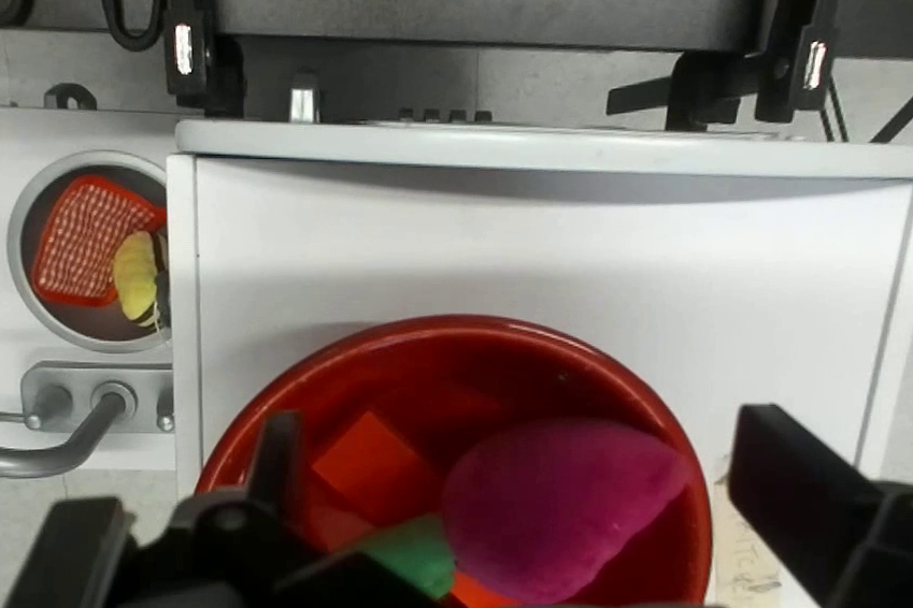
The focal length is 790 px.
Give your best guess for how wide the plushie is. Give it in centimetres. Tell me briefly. I'd put it at 6.6 cm.
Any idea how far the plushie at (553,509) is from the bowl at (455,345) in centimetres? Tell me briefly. It's about 5.5 cm.
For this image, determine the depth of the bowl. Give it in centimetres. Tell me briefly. 23.2 cm.
